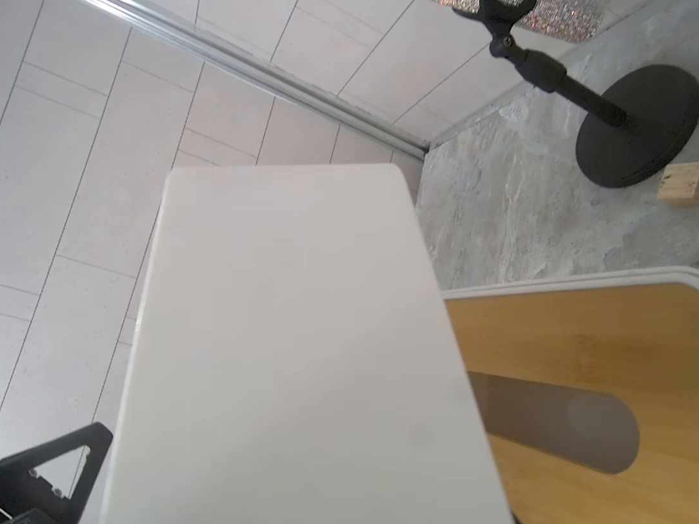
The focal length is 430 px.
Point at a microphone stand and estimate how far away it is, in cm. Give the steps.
Position in the image: (634, 133)
Endpoints: (491, 36), (679, 151)
Span in pixels = sqrt((679 - 491)^2 + (151 - 36)^2) = 220 px
Actual span ≈ 19.9 cm
Depth = focal length * actual span / span in pixels = 430 * 19.9 / 220 = 38.9 cm
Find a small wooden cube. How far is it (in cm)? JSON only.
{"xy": [685, 179], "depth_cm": 36.7}
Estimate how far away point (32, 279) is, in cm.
65.3
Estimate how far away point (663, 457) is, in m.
0.157
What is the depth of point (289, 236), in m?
0.091
